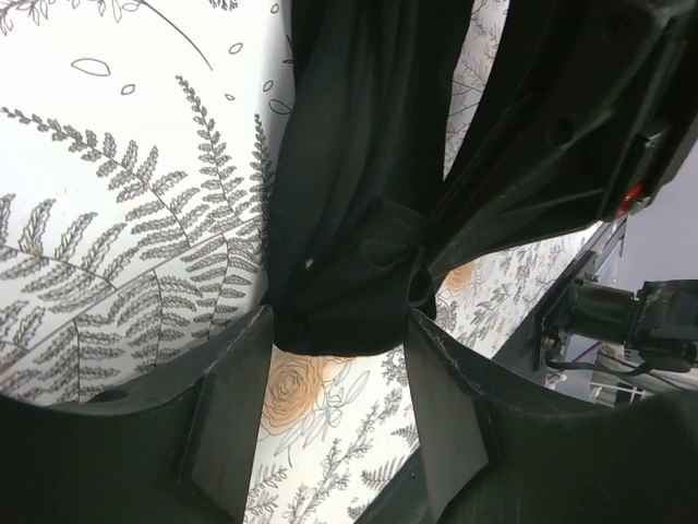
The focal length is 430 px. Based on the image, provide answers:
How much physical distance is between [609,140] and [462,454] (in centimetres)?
13.4

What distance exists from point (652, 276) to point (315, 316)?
743 millimetres

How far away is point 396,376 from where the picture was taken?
0.794ft

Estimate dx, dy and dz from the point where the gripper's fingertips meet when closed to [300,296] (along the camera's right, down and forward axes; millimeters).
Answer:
(-14, -6, 13)

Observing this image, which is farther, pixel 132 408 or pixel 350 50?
pixel 350 50

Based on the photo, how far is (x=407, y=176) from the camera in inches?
7.39

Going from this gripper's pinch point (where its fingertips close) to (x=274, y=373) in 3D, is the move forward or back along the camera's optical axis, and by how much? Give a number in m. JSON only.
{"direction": "forward", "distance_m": 0.020}

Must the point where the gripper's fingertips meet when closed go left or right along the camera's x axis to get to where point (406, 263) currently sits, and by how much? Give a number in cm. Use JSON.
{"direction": "right", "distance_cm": 2.8}

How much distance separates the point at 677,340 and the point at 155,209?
465mm

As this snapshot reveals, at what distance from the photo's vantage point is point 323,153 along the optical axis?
0.512 feet

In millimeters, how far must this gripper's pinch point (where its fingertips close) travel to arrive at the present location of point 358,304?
19

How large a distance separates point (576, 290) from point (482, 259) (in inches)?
9.59

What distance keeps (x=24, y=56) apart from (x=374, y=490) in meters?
0.252

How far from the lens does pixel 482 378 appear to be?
85 mm

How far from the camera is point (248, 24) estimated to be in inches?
5.22

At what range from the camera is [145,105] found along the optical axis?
4.52 inches

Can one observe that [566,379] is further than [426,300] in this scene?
Yes

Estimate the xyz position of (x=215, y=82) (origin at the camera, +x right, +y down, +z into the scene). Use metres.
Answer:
(-0.038, -0.055, 0.128)

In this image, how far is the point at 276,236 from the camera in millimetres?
154

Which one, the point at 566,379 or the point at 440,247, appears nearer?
the point at 440,247

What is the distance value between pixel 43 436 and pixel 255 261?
11.4cm

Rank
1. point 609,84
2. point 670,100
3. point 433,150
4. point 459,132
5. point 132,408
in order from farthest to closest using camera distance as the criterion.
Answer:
point 459,132
point 433,150
point 670,100
point 609,84
point 132,408

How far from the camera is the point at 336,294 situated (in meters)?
0.167

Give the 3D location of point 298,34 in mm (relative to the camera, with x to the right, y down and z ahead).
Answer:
(-14, -79, 145)

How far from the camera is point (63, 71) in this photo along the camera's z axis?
100mm

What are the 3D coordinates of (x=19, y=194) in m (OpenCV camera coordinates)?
(-0.075, -0.016, 0.098)

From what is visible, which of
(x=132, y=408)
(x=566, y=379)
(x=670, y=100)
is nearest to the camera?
(x=132, y=408)
